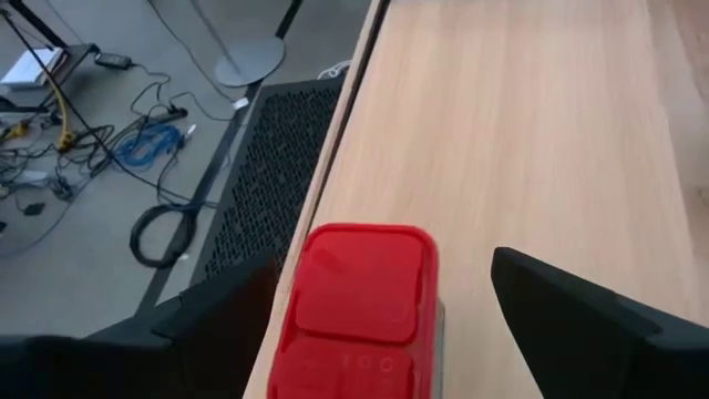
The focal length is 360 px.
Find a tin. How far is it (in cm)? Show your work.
Pixel: (360, 299)
Endpoints: (287, 310), (435, 315)
Apparent size = √((435 - 287)² + (315 - 310)²) = 148 px
True size ≈ 4.6 cm
Distance from the camera = focal length × true size / apparent size = 360 × 4.6 / 148 = 11.2 cm
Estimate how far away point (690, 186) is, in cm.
32.3
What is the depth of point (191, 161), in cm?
162.4
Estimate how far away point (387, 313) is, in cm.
10.5
